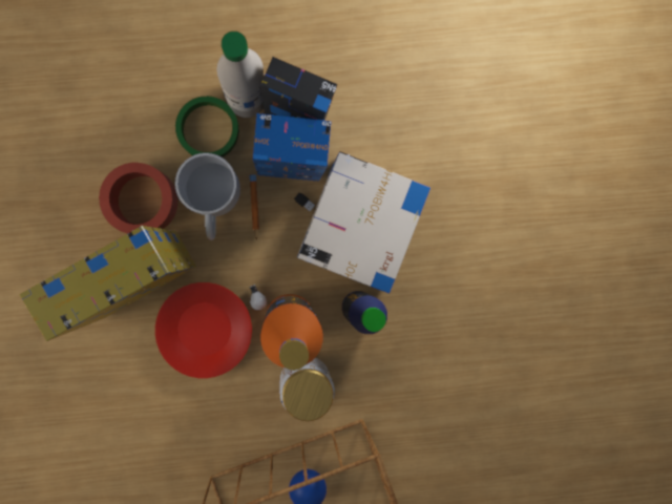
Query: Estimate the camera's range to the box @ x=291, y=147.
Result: 0.707 m
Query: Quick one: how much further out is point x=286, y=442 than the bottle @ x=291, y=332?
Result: 0.246 m
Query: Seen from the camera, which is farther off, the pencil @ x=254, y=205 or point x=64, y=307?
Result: The pencil @ x=254, y=205
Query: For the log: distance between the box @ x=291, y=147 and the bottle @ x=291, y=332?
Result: 0.236 m
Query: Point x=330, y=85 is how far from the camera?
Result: 0.703 m
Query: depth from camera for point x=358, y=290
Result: 0.880 m
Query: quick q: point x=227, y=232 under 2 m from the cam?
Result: Yes
